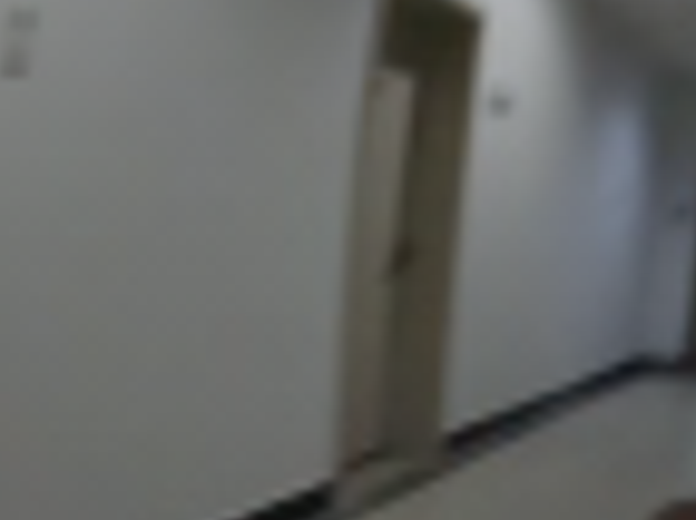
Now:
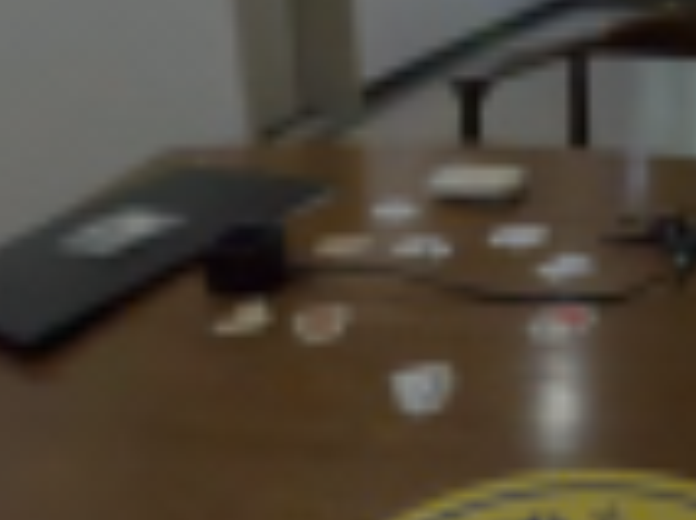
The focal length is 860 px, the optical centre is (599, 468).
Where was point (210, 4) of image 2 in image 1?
[319, 324]
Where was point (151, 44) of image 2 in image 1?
[258, 354]
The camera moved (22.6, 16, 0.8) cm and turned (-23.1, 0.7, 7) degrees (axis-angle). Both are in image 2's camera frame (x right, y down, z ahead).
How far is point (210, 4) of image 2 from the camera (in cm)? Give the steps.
In image 1: (319, 324)
Lens distortion: too large to triangulate
Depth by eye ≈ 249.7 cm
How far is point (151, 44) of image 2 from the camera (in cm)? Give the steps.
In image 1: (258, 354)
Lens distortion: too large to triangulate
Depth by eye ≈ 227.6 cm
